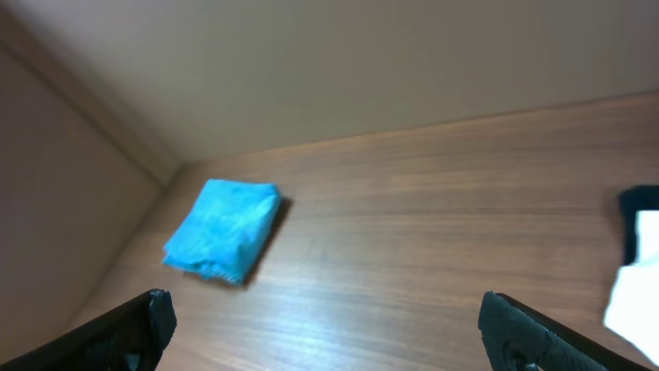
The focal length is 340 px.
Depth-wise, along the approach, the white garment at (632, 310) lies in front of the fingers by 19.8 centimetres.
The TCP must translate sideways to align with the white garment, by 32.7 centimetres to the right.
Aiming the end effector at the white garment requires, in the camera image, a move down.
